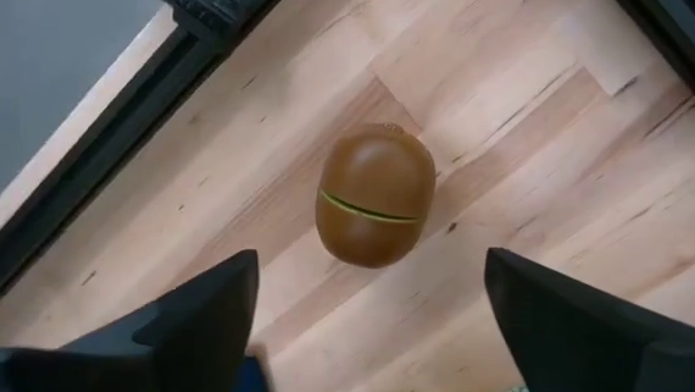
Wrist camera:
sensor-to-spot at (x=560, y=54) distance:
18.9 cm.
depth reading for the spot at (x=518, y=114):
19.5 cm.
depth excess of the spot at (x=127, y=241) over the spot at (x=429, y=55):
3.7 cm.
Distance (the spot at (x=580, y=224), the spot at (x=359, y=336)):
13.0 cm.
